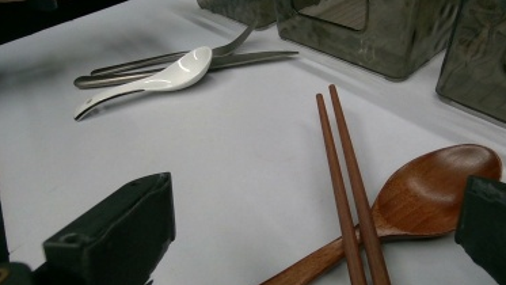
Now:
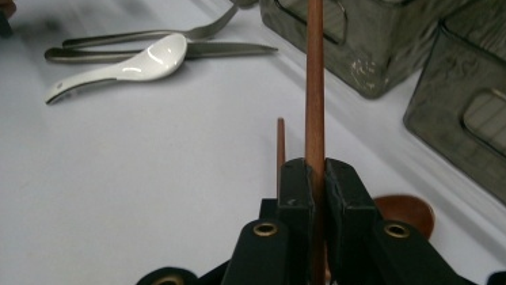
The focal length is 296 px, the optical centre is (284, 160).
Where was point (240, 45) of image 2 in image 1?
[262, 53]
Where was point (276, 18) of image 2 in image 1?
[293, 28]
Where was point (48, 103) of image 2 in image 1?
[77, 119]
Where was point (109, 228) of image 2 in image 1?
hidden
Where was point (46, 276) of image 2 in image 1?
hidden
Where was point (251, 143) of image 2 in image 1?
[285, 128]
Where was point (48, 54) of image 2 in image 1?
[77, 81]
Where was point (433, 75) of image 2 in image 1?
[465, 31]
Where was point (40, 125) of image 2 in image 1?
[68, 138]
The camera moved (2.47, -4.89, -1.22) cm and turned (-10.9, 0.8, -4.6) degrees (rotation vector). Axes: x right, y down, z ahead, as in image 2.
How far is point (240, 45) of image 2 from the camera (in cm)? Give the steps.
Match in image 1: (262, 53)
Lens distortion: small
Without the rotation = (262, 53) rotated by (10.9, -0.8, 4.6) degrees = (267, -18)
Disparity in y = -18 - 45 = -63 px
Pixels from centre = -18 - 160 = -178 px
Depth = (focal length * move down - pixels from centre * move ahead) / disparity = (296 * (-4.89) - (-178) * (-1.22)) / (-63) = (-1447.44 - 217.16) / (-63) = -1664.6 / (-63) = 26.4 cm
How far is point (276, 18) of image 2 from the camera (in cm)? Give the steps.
Match in image 1: (293, 28)
Lens distortion: small
Without the rotation = (293, 28) rotated by (10.9, -0.8, 4.6) degrees = (304, -45)
Disparity in y = -45 - 18 = -63 px
Pixels from centre = -45 - 160 = -205 px
Depth = (focal length * move down - pixels from centre * move ahead) / disparity = (296 * (-4.89) - (-205) * (-1.22)) / (-63) = (-1447.44 - 250.1) / (-63) = -1697.54 / (-63) = 26.9 cm
